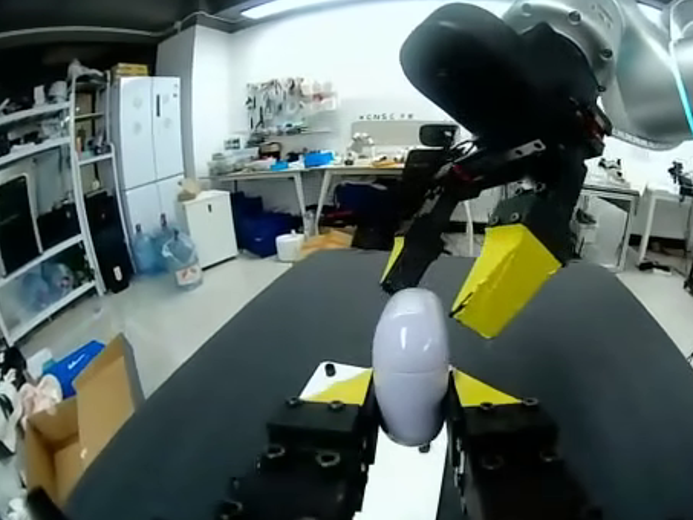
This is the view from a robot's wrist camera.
How far back from the earbud case at [410, 352] is point [214, 230] along the optical axis? (Unit: centimetres) Number only. -> 260
Which one's nearer, point [346, 5] or point [225, 57]? -> point [346, 5]
Estimate depth: point [296, 162]. (Unit: centimetres) Number only. -> 302
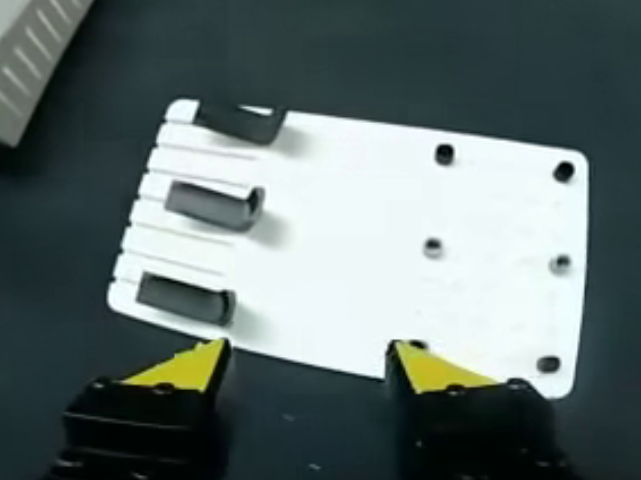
Estimate depth: the board at [370, 254]. (Unit: centimetres) Number only. -> 29
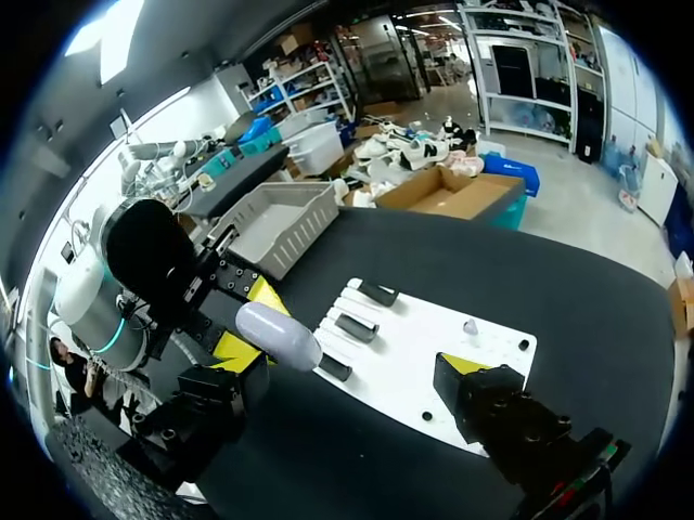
Estimate depth: the grey basket at [287, 244]. (Unit: centimetres) Number only. -> 44
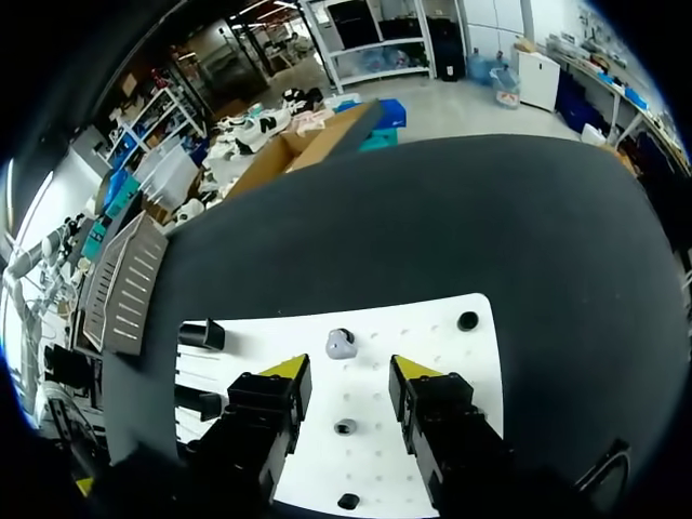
Estimate depth: the board at [433, 346]. (Unit: centimetres) Number only. -> 13
